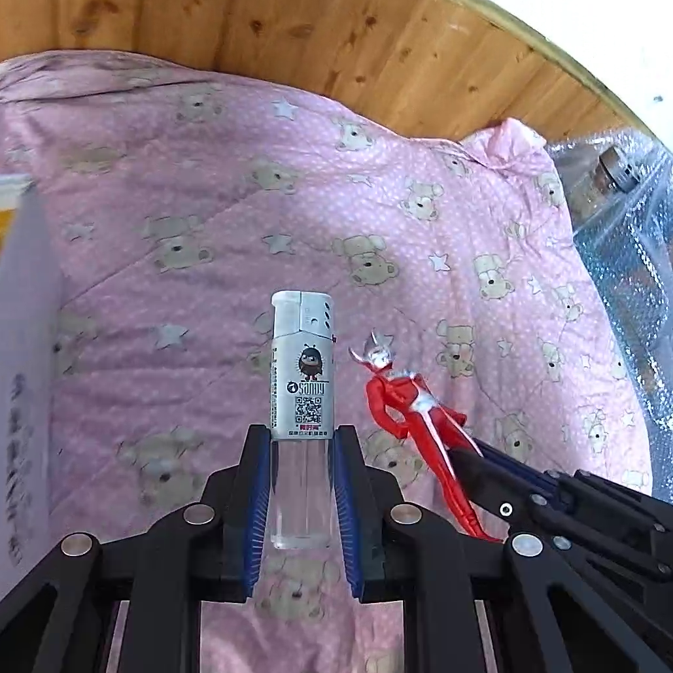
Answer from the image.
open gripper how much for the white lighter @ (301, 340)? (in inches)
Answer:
0.8 in
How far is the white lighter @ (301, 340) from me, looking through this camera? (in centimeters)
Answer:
13.0 cm
